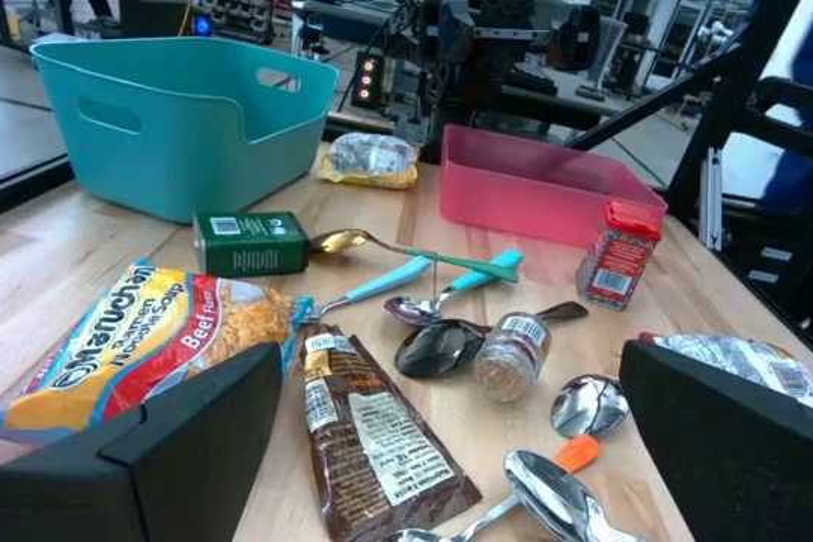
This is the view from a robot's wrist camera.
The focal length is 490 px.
gripper too close to the small spice jar. which way should it move sideways, left or right? Format: JSON Answer: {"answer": "left"}
To put the brown packet at (374, 441) where the small green box at (250, 243) is, should it go right or left in the photo? Format: JSON Answer: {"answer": "left"}
To place the orange ramen packet at (149, 345) at the horizontal centre of the image, should we move it left or right? Format: JSON Answer: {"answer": "right"}
